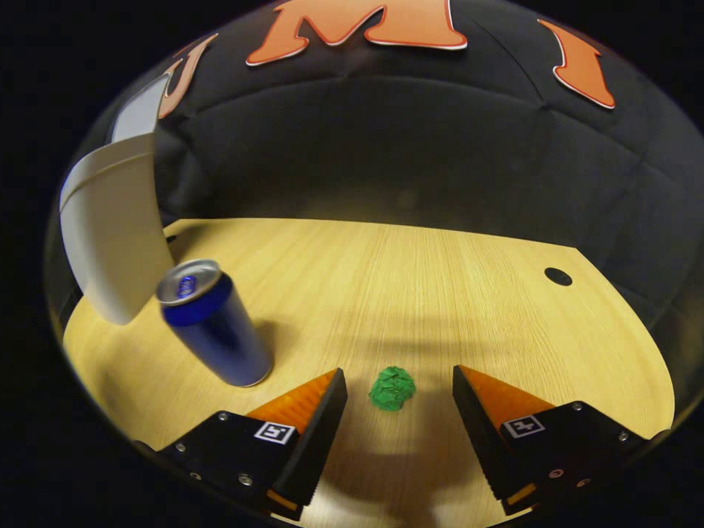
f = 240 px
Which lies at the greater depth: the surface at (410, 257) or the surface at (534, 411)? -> The surface at (410, 257)
